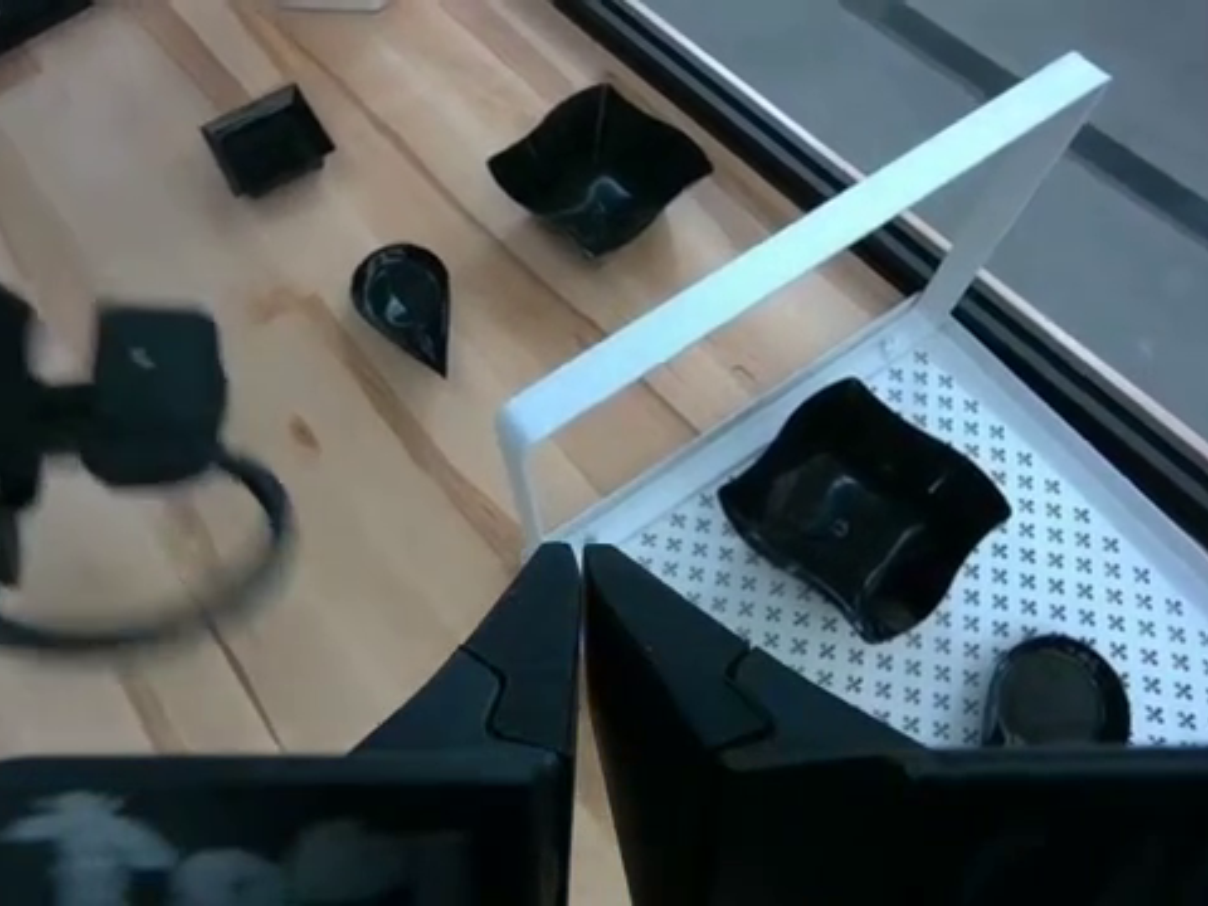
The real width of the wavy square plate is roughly nine centimetres.
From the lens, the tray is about thirty-four centimetres away.
